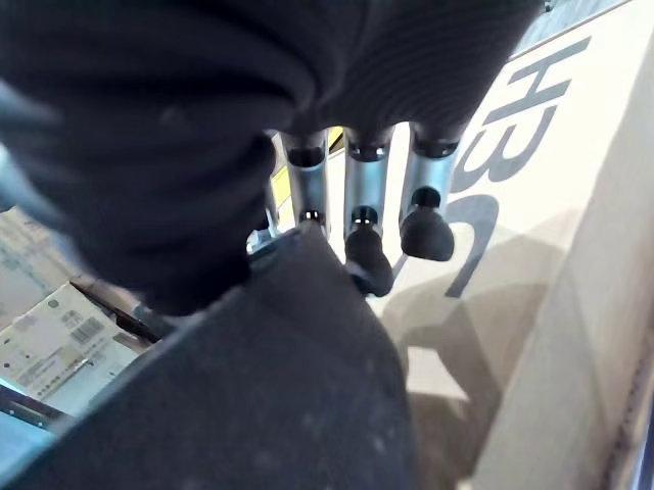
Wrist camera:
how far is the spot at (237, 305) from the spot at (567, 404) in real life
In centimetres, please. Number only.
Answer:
8.9
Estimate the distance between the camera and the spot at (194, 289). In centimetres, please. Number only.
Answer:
6.7
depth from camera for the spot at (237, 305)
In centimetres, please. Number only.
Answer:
6.6
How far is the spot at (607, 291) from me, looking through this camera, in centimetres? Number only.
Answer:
9.4
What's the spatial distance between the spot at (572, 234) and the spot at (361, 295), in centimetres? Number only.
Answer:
6.3
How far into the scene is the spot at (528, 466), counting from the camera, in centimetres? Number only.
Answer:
7.6
